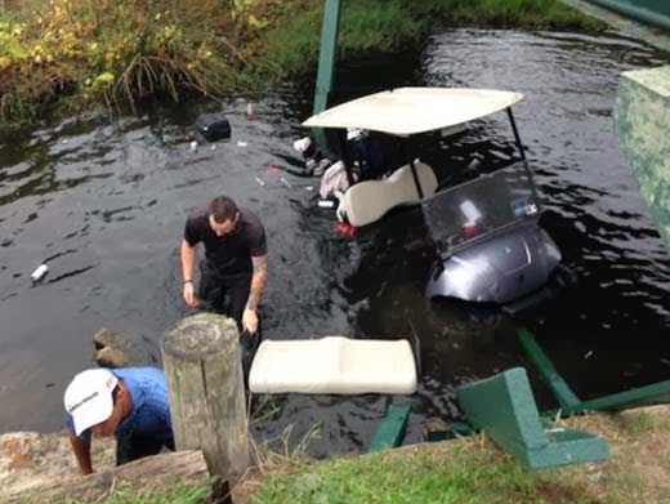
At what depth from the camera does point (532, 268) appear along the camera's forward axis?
304 inches

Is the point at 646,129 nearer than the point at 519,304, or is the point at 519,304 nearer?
the point at 646,129

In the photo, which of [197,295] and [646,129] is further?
[197,295]

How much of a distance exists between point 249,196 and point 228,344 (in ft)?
23.3

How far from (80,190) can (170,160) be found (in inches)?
60.0

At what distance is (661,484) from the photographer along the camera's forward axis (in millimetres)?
4267

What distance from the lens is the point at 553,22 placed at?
56.0ft

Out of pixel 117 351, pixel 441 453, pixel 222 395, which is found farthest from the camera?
pixel 117 351

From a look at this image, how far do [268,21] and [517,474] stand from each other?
13.2 meters

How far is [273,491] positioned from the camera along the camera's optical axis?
159 inches

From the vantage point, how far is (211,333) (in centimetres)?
370

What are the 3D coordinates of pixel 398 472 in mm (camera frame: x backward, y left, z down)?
(-4339, -378, 1306)

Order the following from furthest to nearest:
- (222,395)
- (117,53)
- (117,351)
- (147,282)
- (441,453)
(117,53)
(147,282)
(117,351)
(441,453)
(222,395)

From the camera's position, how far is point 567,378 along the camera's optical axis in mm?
7054

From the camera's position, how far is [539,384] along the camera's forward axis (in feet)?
22.9

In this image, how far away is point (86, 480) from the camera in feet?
12.8

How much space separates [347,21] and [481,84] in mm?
4056

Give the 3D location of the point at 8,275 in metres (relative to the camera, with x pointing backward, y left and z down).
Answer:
(-9.00, 3.97, 0.28)

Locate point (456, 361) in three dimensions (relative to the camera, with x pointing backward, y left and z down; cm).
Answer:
(-734, -122, 110)

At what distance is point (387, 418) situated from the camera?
6.22 meters

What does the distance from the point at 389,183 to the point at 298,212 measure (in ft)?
5.14

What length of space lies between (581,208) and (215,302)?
5353 millimetres

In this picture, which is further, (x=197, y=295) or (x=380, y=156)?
(x=380, y=156)
